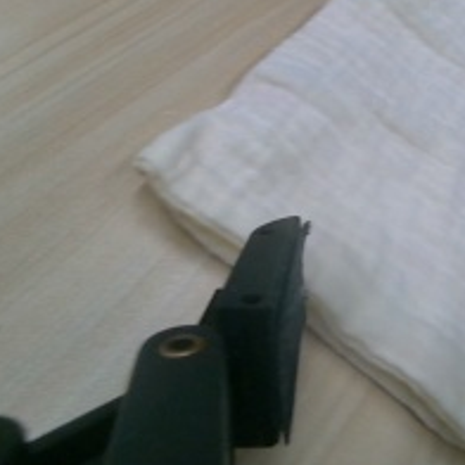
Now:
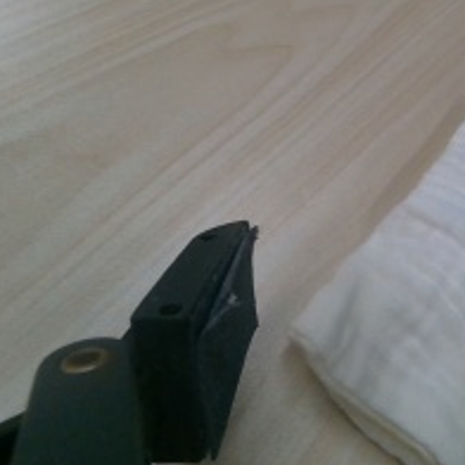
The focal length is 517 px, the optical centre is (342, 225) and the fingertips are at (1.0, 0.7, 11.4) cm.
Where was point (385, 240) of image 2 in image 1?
[234, 100]
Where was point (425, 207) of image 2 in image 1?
[271, 71]
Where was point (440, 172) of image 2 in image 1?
[288, 45]
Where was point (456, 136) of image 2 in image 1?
[309, 22]
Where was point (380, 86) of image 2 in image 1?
out of view
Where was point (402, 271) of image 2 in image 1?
[245, 119]
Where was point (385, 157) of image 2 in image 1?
[246, 44]
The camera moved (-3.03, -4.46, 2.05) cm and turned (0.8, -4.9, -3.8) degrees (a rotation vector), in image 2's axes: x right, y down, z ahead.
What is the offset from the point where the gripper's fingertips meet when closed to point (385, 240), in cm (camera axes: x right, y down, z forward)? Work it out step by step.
Same point in image 1: (234, 100)
Lens distortion: small
With the camera's turn undone = (234, 100) rotated by (-0.8, 4.9, 3.8) degrees = (288, 104)
Parallax in y = 104 - 240 = -136 px
Pixels from centre = 104 - 225 = -121 px
Depth = (focal length * move down - pixels from centre * move ahead) / parallax = (517 * (-4.46) - (-121) * 2.05) / (-136) = (-2305.82 - (-248.05)) / (-136) = -2057.77 / (-136) = 15.1 cm
Right of the camera = (x - centre x) * depth / focal length = (385 - 342) * 15.1 / 517 = 1.3 cm
Down from the camera = (y - centre y) * depth / focal length = (240 - 225) * 15.1 / 517 = 0.4 cm
From the fingertips = (right, down, depth) - fingertips = (1.3, 0.4, 15.1) - (1.0, 0.7, 11.4) = (0.3, -0.3, 3.7) cm
Would the fingertips close on that exact spot? no
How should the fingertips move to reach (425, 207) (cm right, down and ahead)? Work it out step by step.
Same point in image 1: (271, 71)
Lens distortion: small
With the camera's turn undone = (271, 71) rotated by (-0.8, 4.9, 3.8) degrees = (326, 77)
Parallax in y = 77 - 207 = -130 px
Pixels from centre = 77 - 225 = -148 px
Depth = (focal length * move down - pixels from centre * move ahead) / parallax = (517 * (-4.46) - (-148) * 2.05) / (-130) = (-2305.82 - (-303.4)) / (-130) = -2002.42 / (-130) = 15.4 cm
Right of the camera = (x - centre x) * depth / focal length = (425 - 342) * 15.4 / 517 = 2.5 cm
Down from the camera = (y - centre y) * depth / focal length = (207 - 225) * 15.4 / 517 = -0.5 cm
From the fingertips = (right, down, depth) - fingertips = (2.5, -0.5, 15.4) - (1.0, 0.7, 11.4) = (1.5, -1.2, 4.0) cm
Would the fingertips close on that exact spot? no
